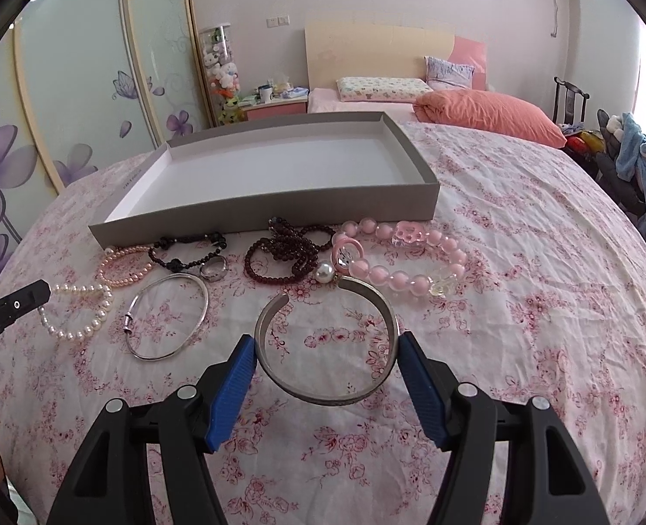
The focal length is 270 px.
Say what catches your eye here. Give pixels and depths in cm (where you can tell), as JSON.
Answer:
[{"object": "empty grey tray", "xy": [284, 206], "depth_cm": 19.2}, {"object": "dark red bead bracelet", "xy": [284, 257]}, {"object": "pink bead bracelet", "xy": [407, 265]}, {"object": "pink pearl bracelet", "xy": [123, 270]}, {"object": "thin silver bangle", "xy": [166, 317]}, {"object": "black bead bracelet", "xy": [188, 250]}]

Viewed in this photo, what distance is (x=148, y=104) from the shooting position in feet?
3.704

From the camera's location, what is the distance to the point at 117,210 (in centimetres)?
23.9

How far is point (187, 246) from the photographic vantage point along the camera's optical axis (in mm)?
207

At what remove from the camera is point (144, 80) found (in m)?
1.024

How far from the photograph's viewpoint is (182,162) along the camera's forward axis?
0.338m

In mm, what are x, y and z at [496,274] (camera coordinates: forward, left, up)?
(163, -124, -8)

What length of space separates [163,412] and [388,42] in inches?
91.93

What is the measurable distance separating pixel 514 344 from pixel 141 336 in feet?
0.793

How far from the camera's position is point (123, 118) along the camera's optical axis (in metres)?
0.983

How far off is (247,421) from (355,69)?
2259mm

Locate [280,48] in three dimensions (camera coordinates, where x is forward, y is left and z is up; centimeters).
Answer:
(161.0, 34.3, 169.8)

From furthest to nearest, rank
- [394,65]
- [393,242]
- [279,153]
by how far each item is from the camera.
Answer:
[394,65]
[279,153]
[393,242]

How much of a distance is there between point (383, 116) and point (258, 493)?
401 mm

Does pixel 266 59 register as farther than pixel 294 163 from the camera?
Yes

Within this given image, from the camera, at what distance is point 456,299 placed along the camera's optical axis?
154 mm

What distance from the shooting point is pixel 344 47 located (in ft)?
5.123

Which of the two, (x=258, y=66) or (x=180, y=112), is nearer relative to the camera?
(x=180, y=112)
